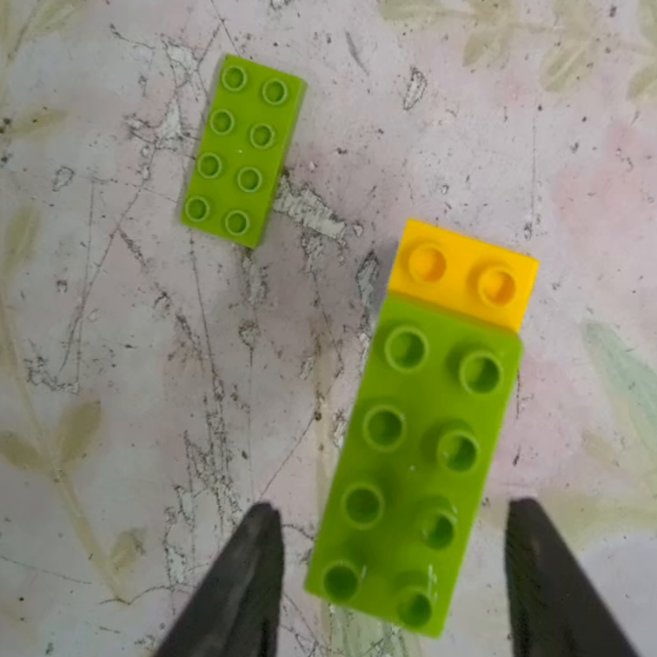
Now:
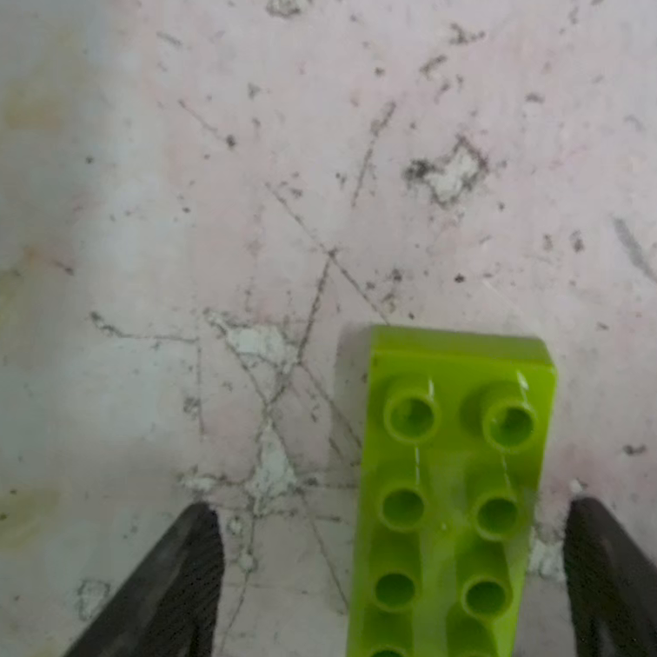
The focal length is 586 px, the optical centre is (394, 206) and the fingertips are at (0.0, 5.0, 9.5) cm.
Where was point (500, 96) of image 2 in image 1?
out of view
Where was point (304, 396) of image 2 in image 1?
[194, 87]
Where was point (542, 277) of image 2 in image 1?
[311, 52]
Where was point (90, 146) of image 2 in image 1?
out of view
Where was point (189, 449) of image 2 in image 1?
[134, 103]
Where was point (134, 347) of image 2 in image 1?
[124, 45]
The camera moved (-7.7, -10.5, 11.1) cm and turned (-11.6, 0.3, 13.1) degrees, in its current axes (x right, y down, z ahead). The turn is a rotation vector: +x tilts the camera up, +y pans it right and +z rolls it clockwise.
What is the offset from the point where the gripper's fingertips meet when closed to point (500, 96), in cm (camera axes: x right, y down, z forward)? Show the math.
In image 1: out of view, so can't triangulate
Depth ≈ 9.6 cm
Right of the camera = (x − centre x) × depth ÷ focal length = (500 − 394) × 9.6 ÷ 586 = 1.7 cm
Down from the camera = (y − centre y) × depth ÷ focal length = (96 − 206) × 9.6 ÷ 586 = -1.8 cm
From the fingertips = (right, down, depth) − fingertips = (1.7, -1.8, 9.6) − (0.0, 5.0, 9.5) = (1.7, -6.8, 0.1) cm
If I closed now, would that point be between the fingertips? no
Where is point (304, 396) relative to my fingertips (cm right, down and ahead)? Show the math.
In image 1: (194, 87)
Lens distortion: small
Corrected for the turn = (194, 87) rotated by (11.6, -0.3, -13.1) degrees = (142, 10)
Disparity in y = 10 − 396 = -386 px
Pixels from centre = 10 − 206 = -196 px
Depth = (focal length × move down − pixels from centre × move ahead) ÷ disparity = (586 × (-10.5) − (-196) × 11.1) ÷ (-386) = (-6153 − (-2175.6)) ÷ (-386) = -3977.4 ÷ (-386) = 10.3 cm
Right of the camera ≈ -1.6 cm
Down from the camera ≈ 3.1 cm
From the fingertips = (right, down, depth) − fingertips = (-1.6, 3.1, 10.3) − (0.0, 5.0, 9.5) = (-1.6, -1.9, 0.8) cm
If I closed now, would that point be between the fingertips? no
